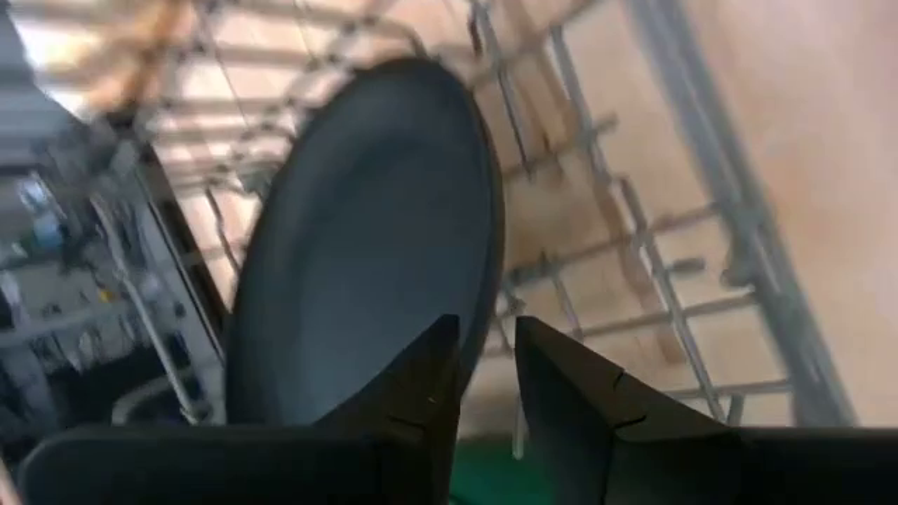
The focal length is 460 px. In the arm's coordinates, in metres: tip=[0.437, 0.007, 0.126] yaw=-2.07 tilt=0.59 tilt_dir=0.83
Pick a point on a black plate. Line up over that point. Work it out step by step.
Black plate: pixel (382, 142)
Where the gripper would land: (629, 244)
Gap right in the image ~ -0.083 m
Gap up in the image ~ 0.048 m
Image right, in the arm's axes = (cos(yaw), sin(yaw)) = (cos(-2.07), sin(-2.07)) = (-0.479, -0.878)
Image up, in the arm's axes = (-sin(yaw), cos(yaw)) = (0.878, -0.479)
Move = gap right * image right + gap up * image up = -0.083 * (-0.479, -0.878) + 0.048 * (0.878, -0.479) = (0.082, 0.050) m
Goal = tip + move = (0.437, 0.007) + (0.082, 0.050) = (0.519, 0.057) m
Length of the move = sqrt(0.082**2 + 0.050**2) = 0.096 m
Lined up before moving (within 0.02 m)? 0.096 >= 0.02, so no
